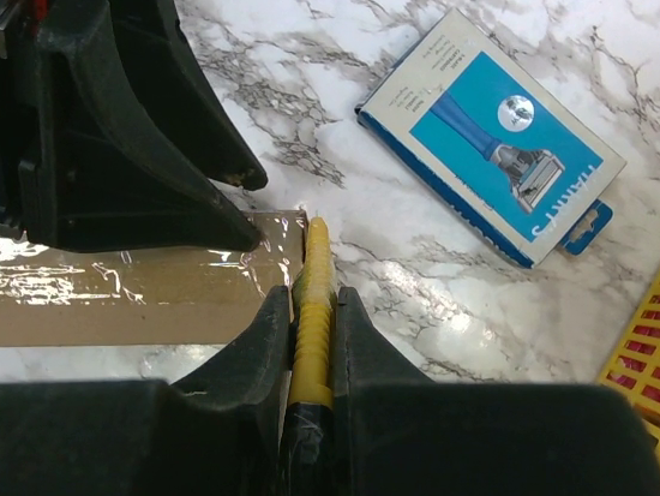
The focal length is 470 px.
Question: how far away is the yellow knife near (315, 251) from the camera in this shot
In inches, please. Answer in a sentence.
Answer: The yellow knife near (315, 251) appears at a camera distance of 6.3 inches.

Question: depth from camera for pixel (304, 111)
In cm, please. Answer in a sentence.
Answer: Seen from the camera, pixel (304, 111) lies at a depth of 40.1 centimetres.

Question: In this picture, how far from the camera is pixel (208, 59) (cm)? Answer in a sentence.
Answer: The camera sees pixel (208, 59) at a depth of 40.0 centimetres.

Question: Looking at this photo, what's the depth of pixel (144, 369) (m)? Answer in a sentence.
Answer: The camera sees pixel (144, 369) at a depth of 0.399 metres.

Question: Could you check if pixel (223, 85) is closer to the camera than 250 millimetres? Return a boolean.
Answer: false

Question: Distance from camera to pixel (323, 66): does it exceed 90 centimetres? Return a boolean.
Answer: false

